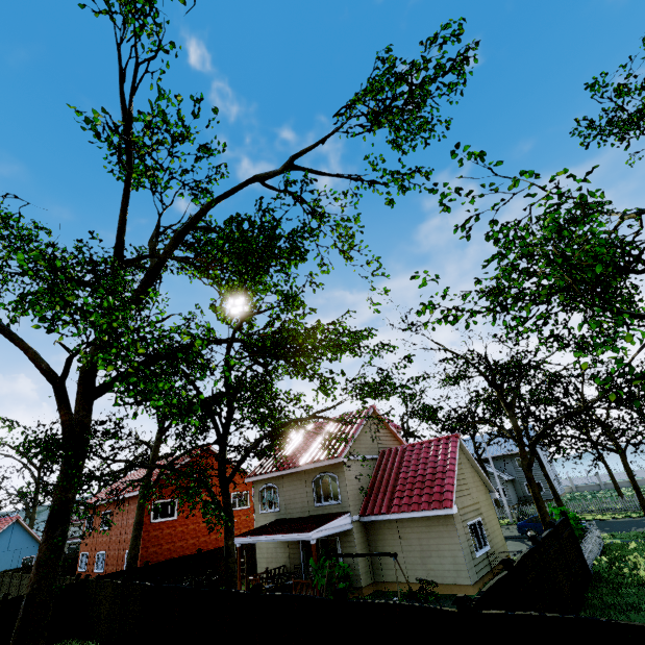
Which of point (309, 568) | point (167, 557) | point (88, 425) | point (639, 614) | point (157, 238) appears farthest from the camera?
point (167, 557)

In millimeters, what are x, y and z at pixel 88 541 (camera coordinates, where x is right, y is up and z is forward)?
(-21239, -19818, 29602)

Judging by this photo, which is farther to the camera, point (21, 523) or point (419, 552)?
point (21, 523)

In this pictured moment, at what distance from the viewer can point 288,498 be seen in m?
20.5

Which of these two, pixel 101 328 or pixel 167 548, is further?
pixel 167 548

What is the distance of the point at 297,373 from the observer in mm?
16262

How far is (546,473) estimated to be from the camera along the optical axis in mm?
31673

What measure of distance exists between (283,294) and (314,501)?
14.7m

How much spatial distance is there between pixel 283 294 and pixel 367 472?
14.7 meters

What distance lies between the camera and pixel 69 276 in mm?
17718

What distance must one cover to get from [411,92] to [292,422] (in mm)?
14760

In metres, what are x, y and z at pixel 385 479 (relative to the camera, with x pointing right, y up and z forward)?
(3.54, -9.00, 18.94)

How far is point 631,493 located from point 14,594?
59.9 metres

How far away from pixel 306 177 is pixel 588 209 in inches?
454

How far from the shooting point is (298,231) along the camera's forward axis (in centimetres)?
996

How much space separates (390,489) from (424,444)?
135 inches

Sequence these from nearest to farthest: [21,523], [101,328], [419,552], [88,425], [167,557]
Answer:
[101,328] < [88,425] < [419,552] < [167,557] < [21,523]

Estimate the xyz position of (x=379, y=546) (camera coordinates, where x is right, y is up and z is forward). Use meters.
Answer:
(2.94, -11.60, 17.10)

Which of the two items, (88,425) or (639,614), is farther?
(88,425)

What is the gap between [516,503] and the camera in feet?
137

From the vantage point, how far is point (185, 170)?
1127 cm

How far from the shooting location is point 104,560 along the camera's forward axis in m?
26.4

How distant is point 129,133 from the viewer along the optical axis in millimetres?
13029
